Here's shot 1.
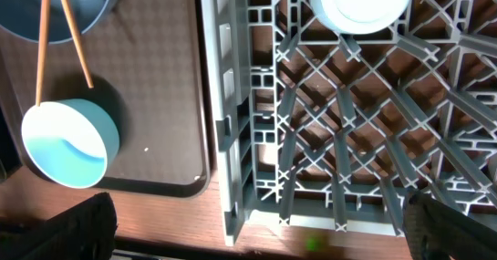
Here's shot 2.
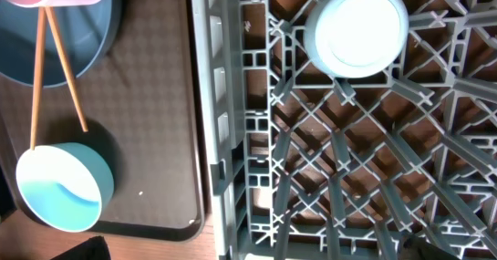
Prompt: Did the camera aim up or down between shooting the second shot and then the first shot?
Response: down

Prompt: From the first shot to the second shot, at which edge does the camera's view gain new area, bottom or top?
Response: top

